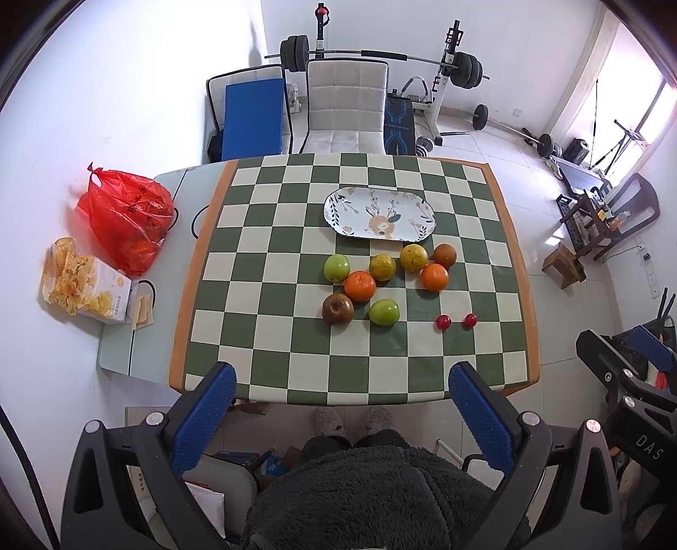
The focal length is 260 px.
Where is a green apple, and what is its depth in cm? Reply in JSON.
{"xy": [337, 266], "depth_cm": 51.7}
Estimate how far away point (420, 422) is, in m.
1.05
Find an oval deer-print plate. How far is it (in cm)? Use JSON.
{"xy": [365, 213], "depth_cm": 61.8}
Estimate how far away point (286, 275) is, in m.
0.56
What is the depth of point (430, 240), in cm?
60.0
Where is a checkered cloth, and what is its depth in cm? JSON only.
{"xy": [264, 287], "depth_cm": 55.1}
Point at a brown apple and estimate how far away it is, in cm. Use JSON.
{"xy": [337, 306], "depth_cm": 48.0}
